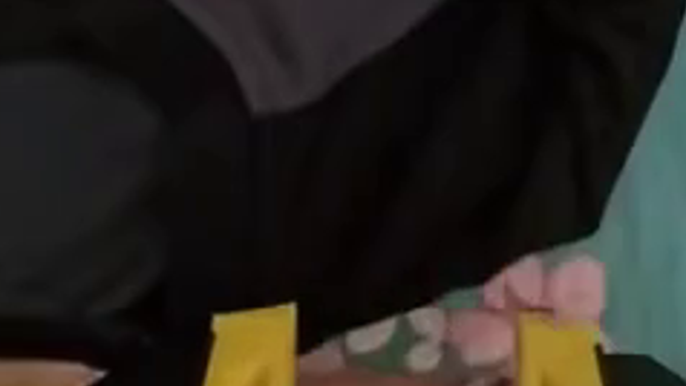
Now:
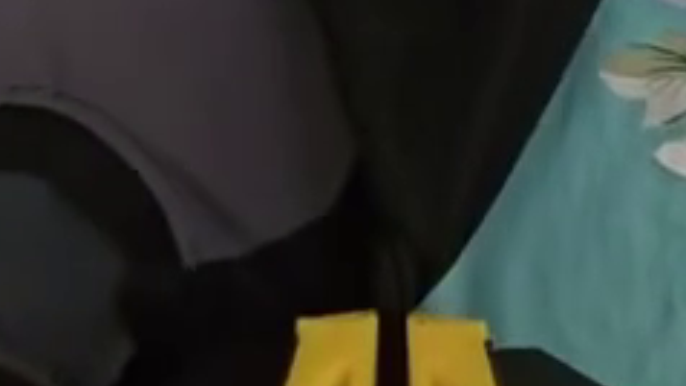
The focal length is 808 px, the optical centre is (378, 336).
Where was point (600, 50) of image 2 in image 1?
out of view
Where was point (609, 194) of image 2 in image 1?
out of view
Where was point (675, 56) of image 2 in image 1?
out of view
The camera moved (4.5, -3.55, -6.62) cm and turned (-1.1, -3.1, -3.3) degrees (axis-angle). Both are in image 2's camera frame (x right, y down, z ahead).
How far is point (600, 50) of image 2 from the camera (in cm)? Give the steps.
Same point in image 1: out of view, so can't triangulate
Depth by eye ≈ 27.5 cm
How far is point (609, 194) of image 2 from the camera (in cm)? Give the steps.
Same point in image 1: out of view, so can't triangulate
Depth by eye ≈ 27.5 cm
